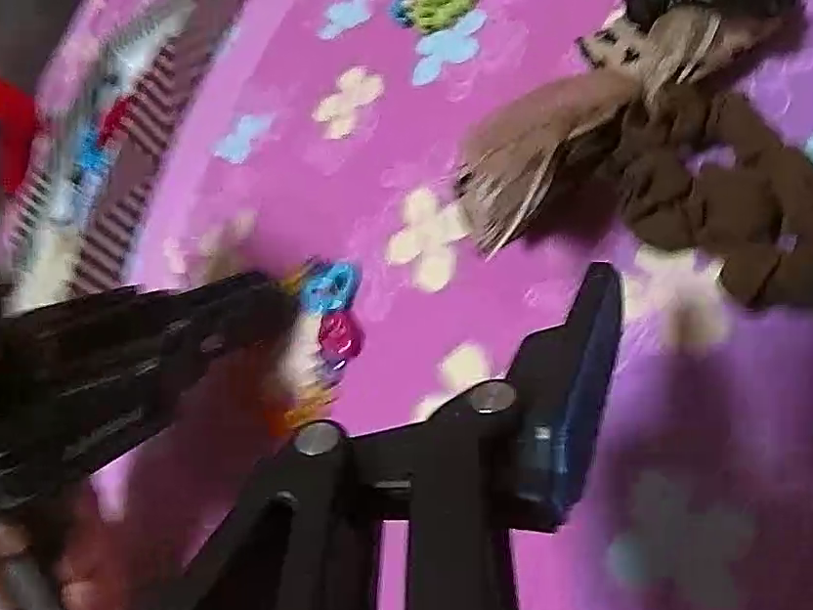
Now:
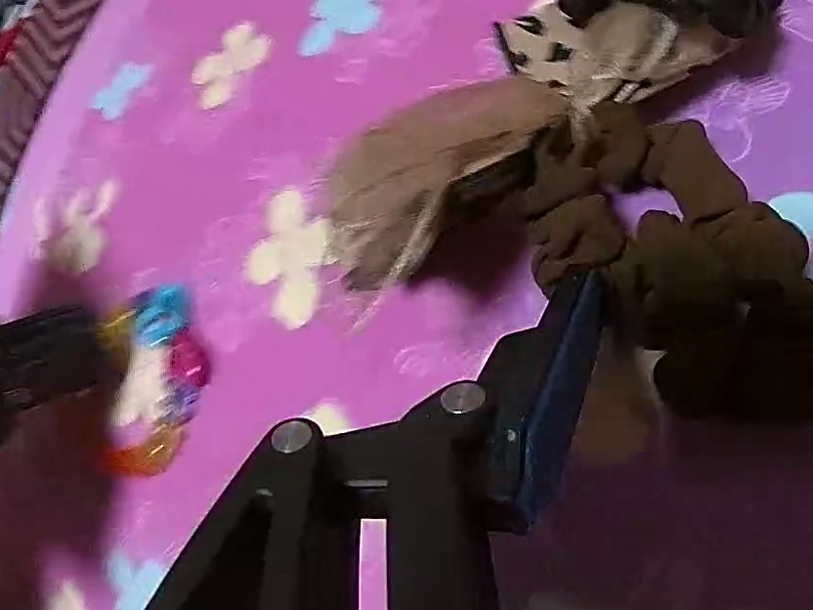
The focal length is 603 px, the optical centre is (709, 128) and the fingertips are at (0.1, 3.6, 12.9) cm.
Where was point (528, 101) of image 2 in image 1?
[610, 86]
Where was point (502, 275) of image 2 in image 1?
[604, 223]
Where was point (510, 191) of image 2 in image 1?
[604, 155]
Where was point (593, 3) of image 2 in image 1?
[654, 10]
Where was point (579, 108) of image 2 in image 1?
[650, 88]
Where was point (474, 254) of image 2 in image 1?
[580, 212]
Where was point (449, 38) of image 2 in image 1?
[542, 55]
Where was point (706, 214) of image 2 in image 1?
[754, 155]
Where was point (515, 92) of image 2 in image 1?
[599, 82]
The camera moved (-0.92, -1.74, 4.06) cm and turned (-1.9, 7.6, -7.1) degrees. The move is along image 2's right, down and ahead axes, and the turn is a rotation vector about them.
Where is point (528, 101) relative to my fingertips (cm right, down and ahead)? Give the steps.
Match in image 1: (610, 86)
Lens distortion: small
Without the rotation = (610, 86) rotated by (1.9, -7.6, 7.1) degrees = (533, 47)
Shift in y = 47 - 101 = -54 px
Pixels from centre = 47 - 128 = -81 px
Depth = (focal length × move down - pixels from centre × move ahead) / shift = (603 × (-1.74) - (-81) × 4.06) / (-54) = (-1049.22 - (-328.86)) / (-54) = -720.36 / (-54) = 13.3 cm
Right of the camera ≈ -4.2 cm
Down from the camera ≈ -0.6 cm
From the fingertips = (right, down, depth) - fingertips = (-4.2, -0.6, 13.3) - (0.1, 3.6, 12.9) = (-4.3, -4.2, 0.4) cm
Between the fingers? no
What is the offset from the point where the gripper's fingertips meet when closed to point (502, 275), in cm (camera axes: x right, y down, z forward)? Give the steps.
Match in image 1: (604, 223)
Lens distortion: small
Without the rotation = (604, 223) rotated by (1.9, -7.6, 7.1) degrees = (510, 186)
Shift in y = 186 - 275 = -89 px
Pixels from centre = 186 - 128 = 58 px
Depth = (focal length × move down - pixels from centre × move ahead) / shift = (603 × (-1.74) - 58 × 4.06) / (-89) = (-1049.22 - 235.48) / (-89) = -1284.7 / (-89) = 14.4 cm
Right of the camera ≈ -5.3 cm
Down from the camera ≈ 3.7 cm
From the fingertips = (right, down, depth) - fingertips = (-5.3, 3.7, 14.4) - (0.1, 3.6, 12.9) = (-5.4, 0.1, 1.5) cm
Between the fingers? no
